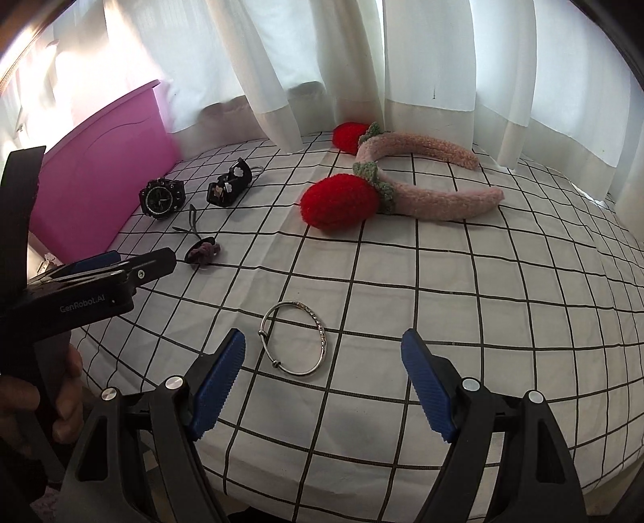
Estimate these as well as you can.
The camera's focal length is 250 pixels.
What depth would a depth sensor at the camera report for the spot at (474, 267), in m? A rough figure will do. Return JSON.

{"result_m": 0.17}

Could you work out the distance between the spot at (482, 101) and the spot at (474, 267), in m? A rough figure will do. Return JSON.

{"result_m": 0.26}

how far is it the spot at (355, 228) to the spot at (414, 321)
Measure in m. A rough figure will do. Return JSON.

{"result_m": 0.10}

